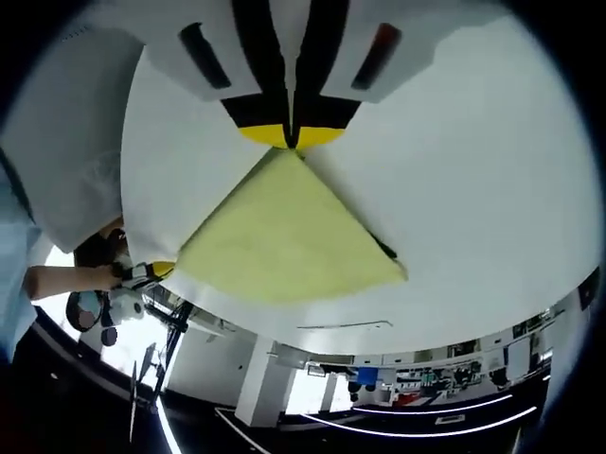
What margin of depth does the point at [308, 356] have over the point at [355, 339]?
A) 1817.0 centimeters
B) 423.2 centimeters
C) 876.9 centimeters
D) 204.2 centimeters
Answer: D
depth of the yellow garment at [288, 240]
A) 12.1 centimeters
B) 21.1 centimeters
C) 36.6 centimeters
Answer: B
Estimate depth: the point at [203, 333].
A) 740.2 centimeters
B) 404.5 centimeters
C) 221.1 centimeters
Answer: B
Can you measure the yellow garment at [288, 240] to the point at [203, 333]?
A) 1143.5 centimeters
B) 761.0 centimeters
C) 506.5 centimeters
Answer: C
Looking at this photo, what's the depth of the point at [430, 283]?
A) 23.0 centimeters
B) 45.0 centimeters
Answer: A
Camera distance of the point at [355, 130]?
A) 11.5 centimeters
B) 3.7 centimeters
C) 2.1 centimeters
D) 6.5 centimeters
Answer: A
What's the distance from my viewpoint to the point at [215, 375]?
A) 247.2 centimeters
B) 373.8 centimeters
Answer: B
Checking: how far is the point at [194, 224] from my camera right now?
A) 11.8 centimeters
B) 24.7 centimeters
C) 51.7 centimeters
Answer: B
